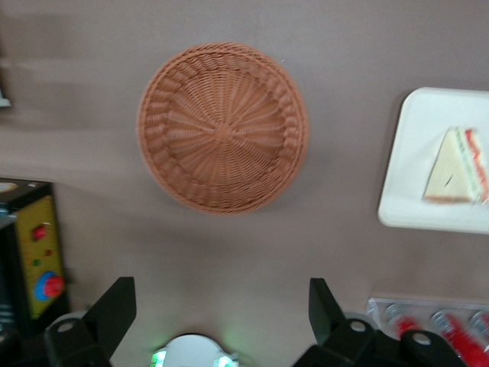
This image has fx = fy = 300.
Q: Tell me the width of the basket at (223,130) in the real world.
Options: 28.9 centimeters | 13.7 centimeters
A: 28.9 centimeters
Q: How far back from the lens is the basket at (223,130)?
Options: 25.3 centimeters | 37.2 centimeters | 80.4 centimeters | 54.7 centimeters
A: 54.7 centimeters
